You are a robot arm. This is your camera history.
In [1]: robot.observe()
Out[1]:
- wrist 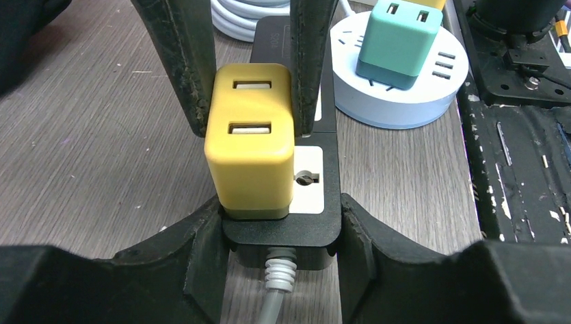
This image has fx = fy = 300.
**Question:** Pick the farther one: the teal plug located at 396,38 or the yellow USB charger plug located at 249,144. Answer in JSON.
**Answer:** {"value": "teal plug"}

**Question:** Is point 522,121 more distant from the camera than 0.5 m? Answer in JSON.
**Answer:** {"value": false}

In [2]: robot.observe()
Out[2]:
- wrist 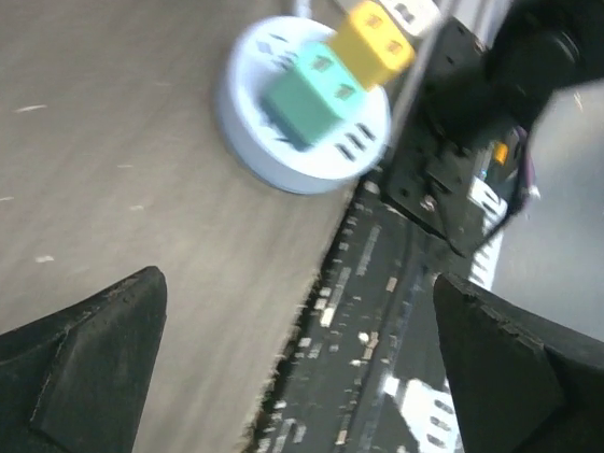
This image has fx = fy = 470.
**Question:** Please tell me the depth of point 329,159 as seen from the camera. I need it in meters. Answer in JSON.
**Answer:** {"value_m": 0.275}

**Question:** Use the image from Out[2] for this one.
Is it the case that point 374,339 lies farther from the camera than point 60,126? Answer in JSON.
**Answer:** {"value": true}

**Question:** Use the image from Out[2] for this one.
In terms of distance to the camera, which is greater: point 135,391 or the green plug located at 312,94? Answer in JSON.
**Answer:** {"value": "green plug located at 312,94"}

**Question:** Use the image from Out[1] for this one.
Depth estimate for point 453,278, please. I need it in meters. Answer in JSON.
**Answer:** {"value_m": 0.045}

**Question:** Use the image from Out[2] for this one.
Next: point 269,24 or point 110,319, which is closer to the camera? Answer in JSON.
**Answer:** {"value": "point 110,319"}

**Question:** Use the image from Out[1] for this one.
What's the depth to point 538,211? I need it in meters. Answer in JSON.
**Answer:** {"value_m": 0.184}

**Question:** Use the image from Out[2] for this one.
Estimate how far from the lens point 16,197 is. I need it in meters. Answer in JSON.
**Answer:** {"value_m": 0.218}

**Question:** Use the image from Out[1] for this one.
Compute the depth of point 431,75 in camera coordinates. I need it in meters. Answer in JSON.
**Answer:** {"value_m": 0.209}

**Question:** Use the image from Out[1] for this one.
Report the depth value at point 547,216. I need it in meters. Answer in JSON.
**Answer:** {"value_m": 0.183}

